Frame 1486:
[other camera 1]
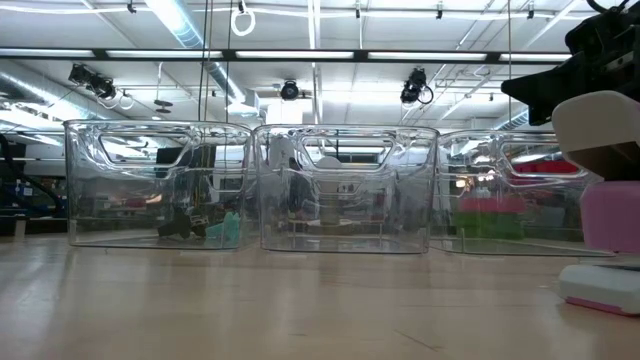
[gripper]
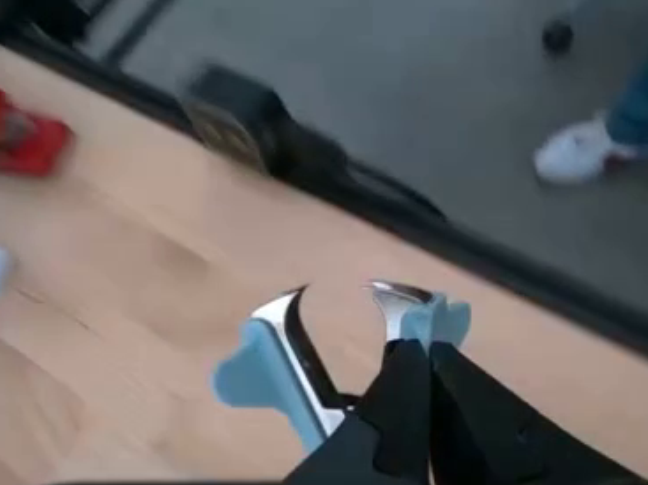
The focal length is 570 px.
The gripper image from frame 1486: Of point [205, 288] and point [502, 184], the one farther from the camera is point [502, 184].
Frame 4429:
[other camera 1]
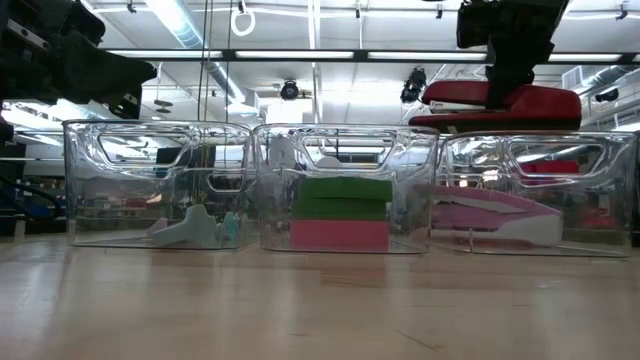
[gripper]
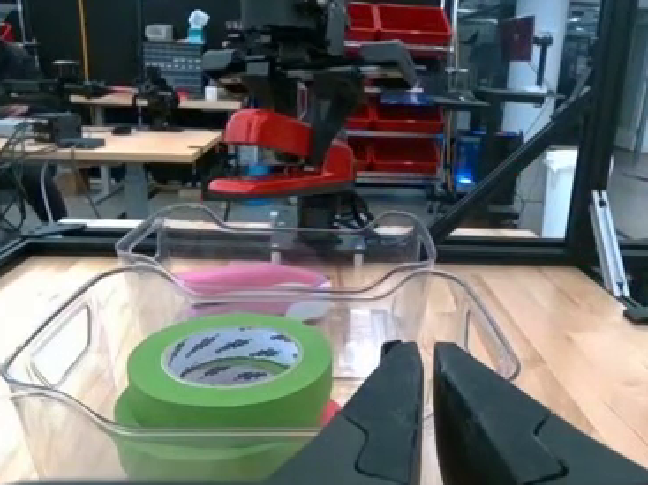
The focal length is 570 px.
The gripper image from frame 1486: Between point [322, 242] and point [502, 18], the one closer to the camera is point [322, 242].
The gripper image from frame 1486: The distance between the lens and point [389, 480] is 5.7 centimetres.
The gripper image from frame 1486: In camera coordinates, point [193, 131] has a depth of 35.2 centimetres.
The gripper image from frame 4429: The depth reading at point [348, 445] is 6.6 centimetres.
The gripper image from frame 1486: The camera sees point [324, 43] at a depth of 150.0 centimetres.
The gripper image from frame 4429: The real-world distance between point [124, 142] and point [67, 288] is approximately 173.4 centimetres.
